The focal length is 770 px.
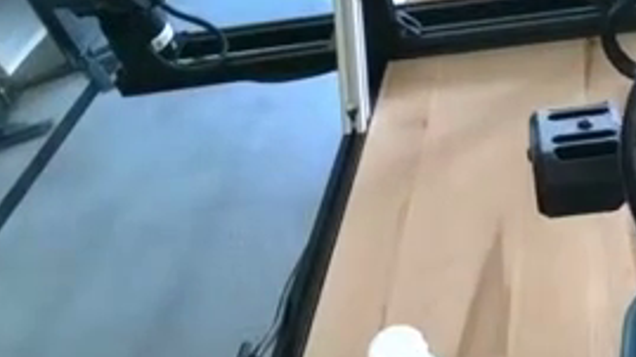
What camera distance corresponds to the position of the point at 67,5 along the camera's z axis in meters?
0.776

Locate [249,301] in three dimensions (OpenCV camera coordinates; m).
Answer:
(-0.148, 0.282, 1.792)

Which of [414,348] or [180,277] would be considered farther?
[180,277]

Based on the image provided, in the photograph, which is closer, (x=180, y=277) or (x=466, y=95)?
(x=466, y=95)

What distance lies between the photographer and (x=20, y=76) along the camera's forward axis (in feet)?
10.409

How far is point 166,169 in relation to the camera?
7.722 ft

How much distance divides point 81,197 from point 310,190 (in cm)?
73.5

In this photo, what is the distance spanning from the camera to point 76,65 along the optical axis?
302.5cm

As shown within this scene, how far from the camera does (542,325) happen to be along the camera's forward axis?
450 mm

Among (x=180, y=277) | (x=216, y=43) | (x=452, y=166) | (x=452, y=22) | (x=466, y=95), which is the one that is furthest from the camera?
(x=180, y=277)

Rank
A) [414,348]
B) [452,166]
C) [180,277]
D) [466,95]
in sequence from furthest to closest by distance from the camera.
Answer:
[180,277], [466,95], [452,166], [414,348]

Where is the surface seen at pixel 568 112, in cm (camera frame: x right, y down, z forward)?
(9.4, -2.5, 27.9)

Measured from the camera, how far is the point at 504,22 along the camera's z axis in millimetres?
706

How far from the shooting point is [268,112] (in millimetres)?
2424

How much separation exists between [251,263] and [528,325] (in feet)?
4.807

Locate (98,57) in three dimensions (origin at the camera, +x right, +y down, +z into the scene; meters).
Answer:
(-0.768, -0.424, 3.032)

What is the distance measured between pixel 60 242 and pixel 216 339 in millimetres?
700

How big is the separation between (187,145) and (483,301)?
2.007m

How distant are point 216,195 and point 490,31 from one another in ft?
5.051

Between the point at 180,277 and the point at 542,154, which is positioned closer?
the point at 542,154

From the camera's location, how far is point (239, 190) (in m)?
2.148

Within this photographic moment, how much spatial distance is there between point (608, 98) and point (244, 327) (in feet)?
4.128

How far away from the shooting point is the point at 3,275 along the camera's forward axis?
2.194 m
